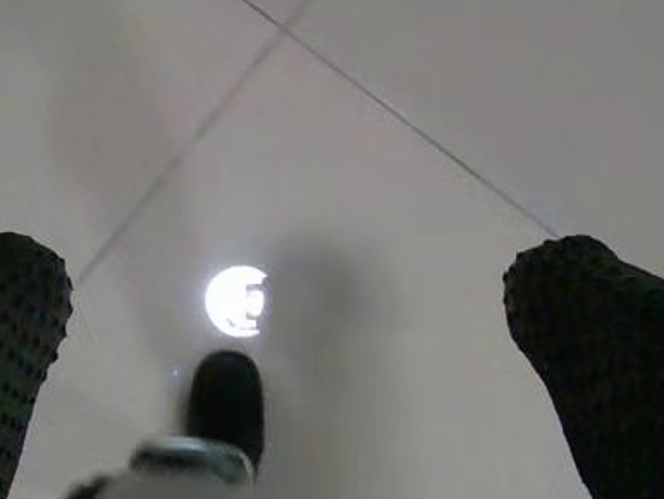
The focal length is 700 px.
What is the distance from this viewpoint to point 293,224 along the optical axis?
2.000 ft

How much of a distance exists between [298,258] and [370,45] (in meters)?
0.200

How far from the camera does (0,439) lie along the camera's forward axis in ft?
0.245

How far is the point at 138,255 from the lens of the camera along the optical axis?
60.0 cm

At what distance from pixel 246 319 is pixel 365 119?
20.2 cm

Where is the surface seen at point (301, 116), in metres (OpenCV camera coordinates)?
(-0.027, -0.118, 0.615)

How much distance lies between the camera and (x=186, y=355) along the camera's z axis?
594 millimetres

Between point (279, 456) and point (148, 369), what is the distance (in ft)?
0.432

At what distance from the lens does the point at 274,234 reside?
608mm

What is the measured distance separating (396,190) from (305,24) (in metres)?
0.168

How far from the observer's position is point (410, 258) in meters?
0.617

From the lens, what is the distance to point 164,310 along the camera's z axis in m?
0.595

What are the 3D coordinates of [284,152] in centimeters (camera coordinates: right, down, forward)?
(-4.2, -8.5, 61.2)

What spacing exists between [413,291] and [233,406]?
181 mm

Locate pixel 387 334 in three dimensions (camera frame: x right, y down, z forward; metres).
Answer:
(0.045, 0.071, 0.611)

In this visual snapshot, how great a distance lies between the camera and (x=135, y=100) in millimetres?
607

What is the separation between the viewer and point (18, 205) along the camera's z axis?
0.600 meters

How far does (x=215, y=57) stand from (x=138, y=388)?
29.7cm
